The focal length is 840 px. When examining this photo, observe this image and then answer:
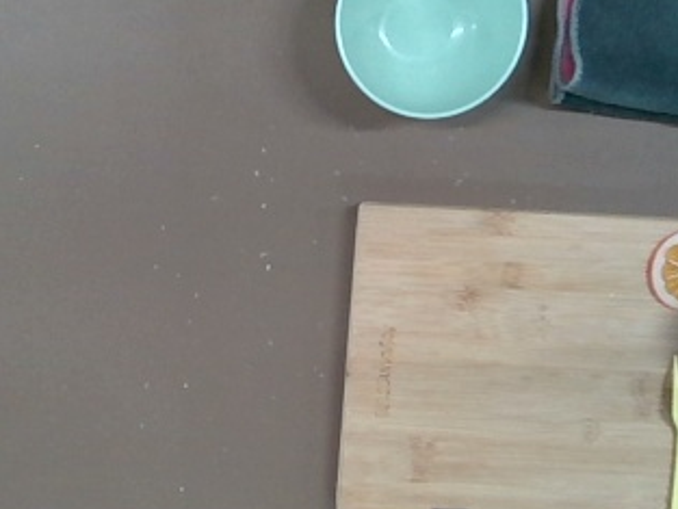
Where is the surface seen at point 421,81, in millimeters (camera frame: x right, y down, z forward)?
(53, -116, 564)

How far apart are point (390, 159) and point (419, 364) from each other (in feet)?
0.485

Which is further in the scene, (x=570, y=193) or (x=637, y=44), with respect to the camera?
(x=570, y=193)

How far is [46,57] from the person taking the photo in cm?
56.1

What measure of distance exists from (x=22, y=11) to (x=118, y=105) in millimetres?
91

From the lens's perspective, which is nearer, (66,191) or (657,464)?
(66,191)

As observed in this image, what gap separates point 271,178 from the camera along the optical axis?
0.591 m

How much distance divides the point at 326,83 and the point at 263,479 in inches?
11.75

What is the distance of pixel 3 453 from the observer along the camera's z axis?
2.029 feet

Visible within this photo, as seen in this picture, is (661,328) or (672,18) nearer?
(672,18)

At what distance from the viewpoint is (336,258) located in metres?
0.606

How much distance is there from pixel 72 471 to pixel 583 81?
0.458 metres

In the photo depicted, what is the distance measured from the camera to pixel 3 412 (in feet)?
2.007

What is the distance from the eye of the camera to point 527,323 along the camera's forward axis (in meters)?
0.611

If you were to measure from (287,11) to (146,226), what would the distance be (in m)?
0.180

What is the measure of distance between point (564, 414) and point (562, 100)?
8.81 inches

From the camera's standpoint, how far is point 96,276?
1.954 feet

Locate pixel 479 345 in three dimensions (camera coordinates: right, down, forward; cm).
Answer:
(9.8, 6.4, 61.2)

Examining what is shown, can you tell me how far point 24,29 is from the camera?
21.88 inches

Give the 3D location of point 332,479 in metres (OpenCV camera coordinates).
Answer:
(-0.007, 0.169, 0.641)

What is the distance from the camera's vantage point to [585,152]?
0.604 meters
